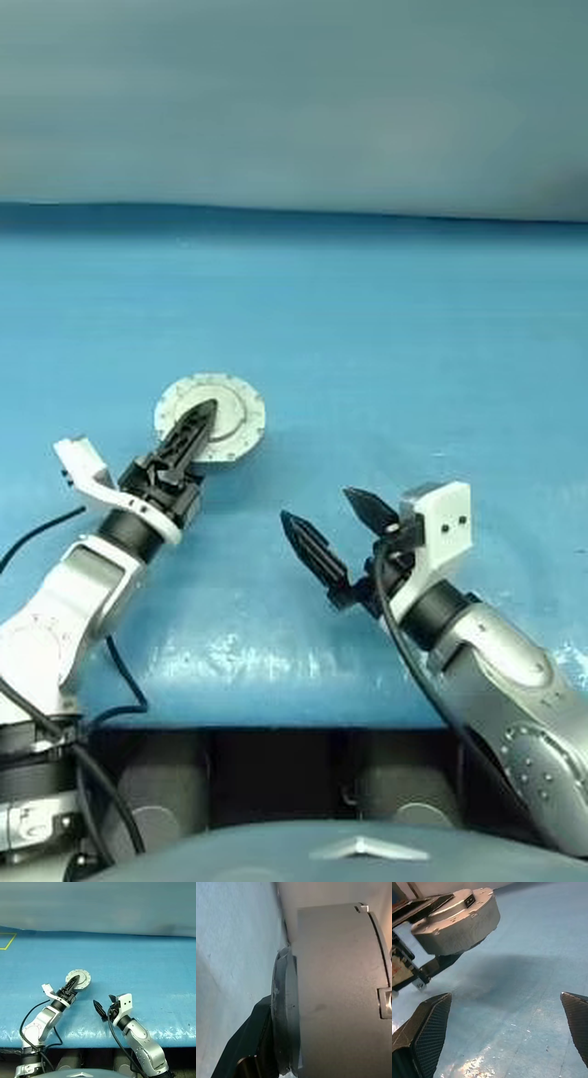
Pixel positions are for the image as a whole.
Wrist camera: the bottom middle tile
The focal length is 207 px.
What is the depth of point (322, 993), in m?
0.065
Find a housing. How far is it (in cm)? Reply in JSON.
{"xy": [344, 999], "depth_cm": 6.5}
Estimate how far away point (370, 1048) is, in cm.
6.3
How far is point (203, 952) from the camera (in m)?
0.188
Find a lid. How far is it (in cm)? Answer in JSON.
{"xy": [283, 1015], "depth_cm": 7.2}
